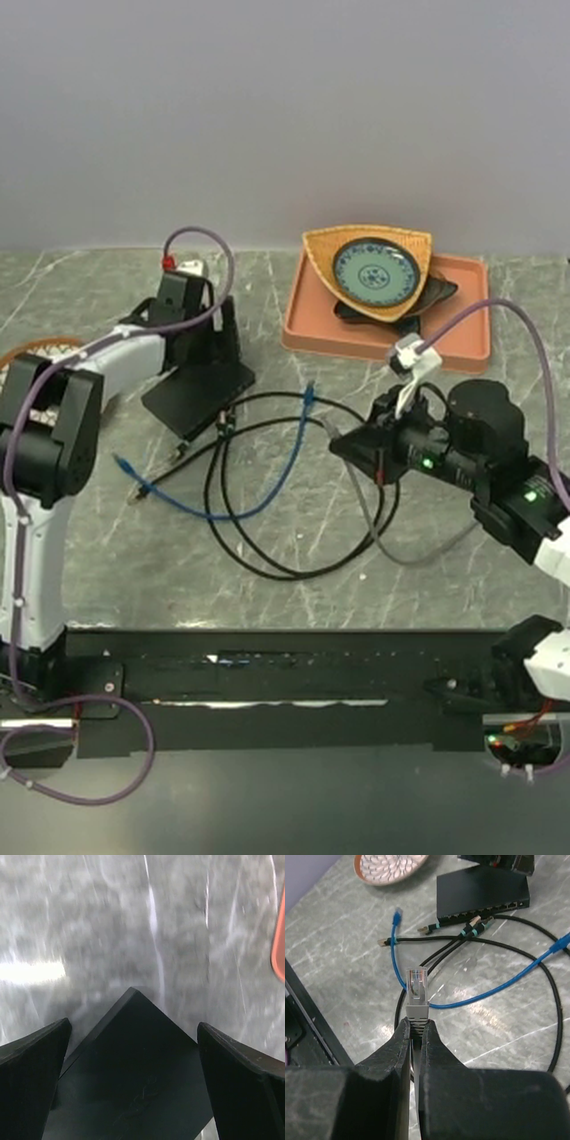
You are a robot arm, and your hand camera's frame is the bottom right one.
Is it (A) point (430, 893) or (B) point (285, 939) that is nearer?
(A) point (430, 893)

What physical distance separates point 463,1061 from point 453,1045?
2.7 cm

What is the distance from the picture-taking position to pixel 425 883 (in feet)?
1.62

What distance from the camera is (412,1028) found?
0.412ft

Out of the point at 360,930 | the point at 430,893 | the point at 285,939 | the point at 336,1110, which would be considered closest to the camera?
the point at 336,1110

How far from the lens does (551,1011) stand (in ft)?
1.09

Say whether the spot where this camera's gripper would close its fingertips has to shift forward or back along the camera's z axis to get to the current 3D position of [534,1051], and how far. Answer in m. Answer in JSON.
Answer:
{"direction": "forward", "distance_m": 0.172}

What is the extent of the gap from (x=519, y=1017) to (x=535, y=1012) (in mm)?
23

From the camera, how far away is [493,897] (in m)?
0.40

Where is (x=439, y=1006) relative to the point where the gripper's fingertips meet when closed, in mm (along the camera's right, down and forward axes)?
(26, -3, 240)

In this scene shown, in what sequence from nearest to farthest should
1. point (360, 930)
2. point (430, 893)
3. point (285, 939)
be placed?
point (430, 893) < point (360, 930) < point (285, 939)

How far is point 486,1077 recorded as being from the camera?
3.3 centimetres

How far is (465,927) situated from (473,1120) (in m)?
0.40

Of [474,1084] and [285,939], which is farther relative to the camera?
[285,939]

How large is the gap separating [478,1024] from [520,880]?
0.25 m

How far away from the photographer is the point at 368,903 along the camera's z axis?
21.03 inches

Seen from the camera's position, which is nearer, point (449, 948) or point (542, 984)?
point (542, 984)

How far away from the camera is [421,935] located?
1.484ft

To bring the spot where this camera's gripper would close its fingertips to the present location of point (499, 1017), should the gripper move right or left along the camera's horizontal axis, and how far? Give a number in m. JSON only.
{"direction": "right", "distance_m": 0.115}

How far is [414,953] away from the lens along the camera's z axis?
444mm

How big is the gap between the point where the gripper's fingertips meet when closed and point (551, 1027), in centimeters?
25.1

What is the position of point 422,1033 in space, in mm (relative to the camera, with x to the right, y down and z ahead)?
(-2, 18, 118)

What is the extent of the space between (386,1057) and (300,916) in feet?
2.15

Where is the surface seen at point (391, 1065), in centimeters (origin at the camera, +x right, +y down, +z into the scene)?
(-1.2, 2.2, 7.6)

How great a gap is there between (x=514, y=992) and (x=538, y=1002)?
3.7 cm

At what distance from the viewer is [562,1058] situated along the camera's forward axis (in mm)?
308

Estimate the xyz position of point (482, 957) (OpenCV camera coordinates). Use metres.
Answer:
(0.093, -0.068, 0.394)
